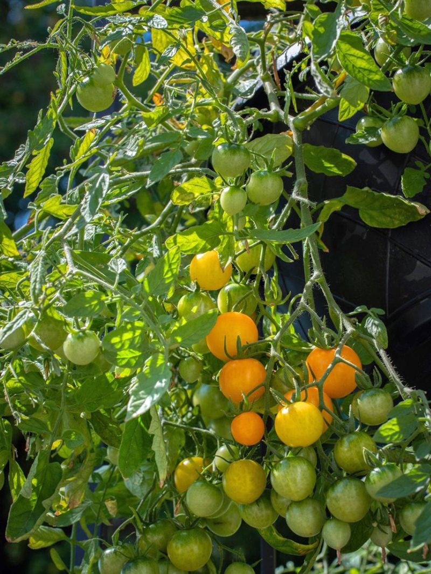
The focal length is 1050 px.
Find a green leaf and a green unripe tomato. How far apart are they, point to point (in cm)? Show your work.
Green leaf: pixel (33, 497), depth ≈ 58.3 cm
Green unripe tomato: pixel (372, 405), depth ≈ 54.7 cm
Gap across the image ≈ 19.0 cm
Depth gap = 58.3 − 54.7 = 3.6 cm
Straight-line distance = √(gap across the image² + depth gap²) = √(19.0² + 3.6²) = 19.3 cm
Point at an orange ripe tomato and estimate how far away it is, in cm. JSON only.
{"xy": [338, 373], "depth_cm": 57.0}
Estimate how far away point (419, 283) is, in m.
0.649
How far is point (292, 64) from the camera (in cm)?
69.6
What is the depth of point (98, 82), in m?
0.596
